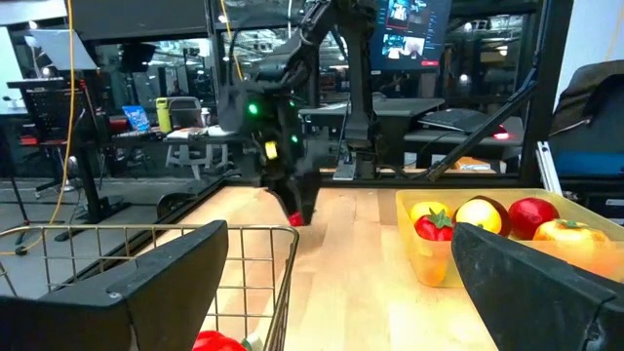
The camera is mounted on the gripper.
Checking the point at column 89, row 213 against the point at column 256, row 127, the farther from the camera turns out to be the point at column 89, row 213.
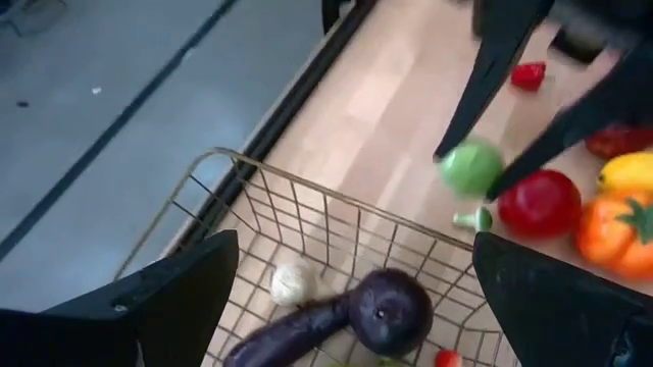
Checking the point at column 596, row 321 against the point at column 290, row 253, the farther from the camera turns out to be the point at column 290, row 253.
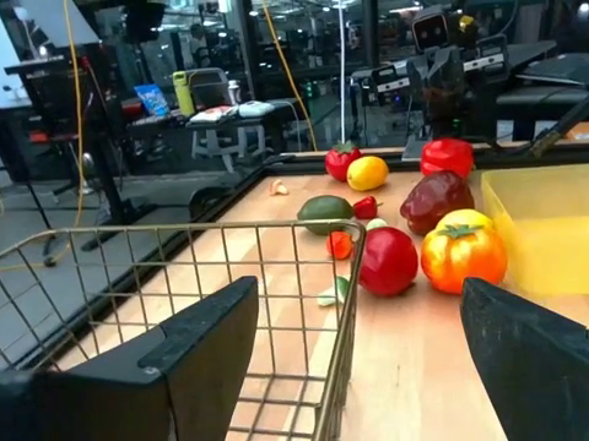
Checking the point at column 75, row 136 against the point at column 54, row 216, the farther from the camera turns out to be the point at column 54, row 216.
